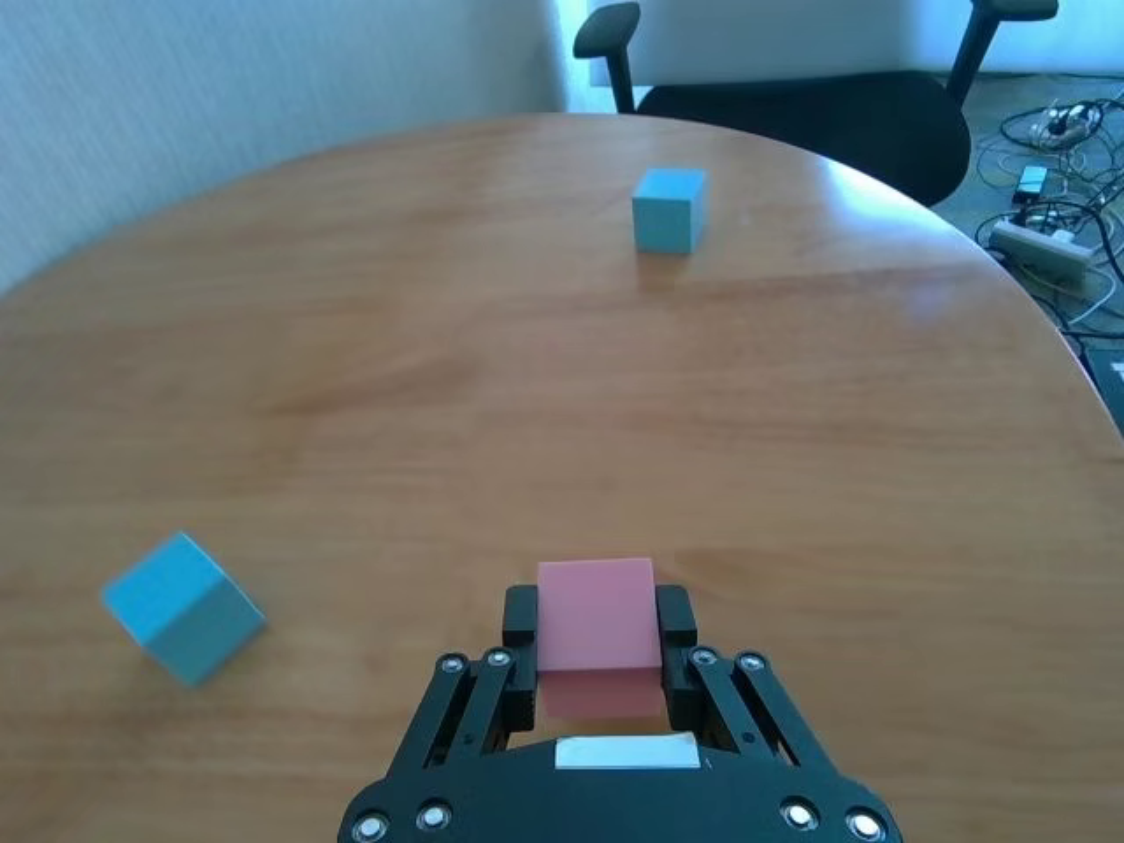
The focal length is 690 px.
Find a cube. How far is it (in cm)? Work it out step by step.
Pixel: (599, 627)
Endpoints: (594, 560), (602, 716)
Span in pixels = √((602 - 594)² + (716 - 560)²) = 156 px
True span ≈ 4.0 cm
Distance from the camera = focal length · true span / span in pixels = 690 · 4.0 / 156 = 17.7 cm
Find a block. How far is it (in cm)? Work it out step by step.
Pixel: (172, 601)
Endpoints: (141, 562), (227, 659)
Span in pixels = √((227 - 141)² + (659 - 562)²) = 130 px
True span ≈ 4.2 cm
Distance from the camera = focal length · true span / span in pixels = 690 · 4.2 / 130 = 22.3 cm
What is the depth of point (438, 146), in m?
0.491
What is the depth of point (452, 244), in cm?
39.4
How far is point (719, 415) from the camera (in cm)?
27.2
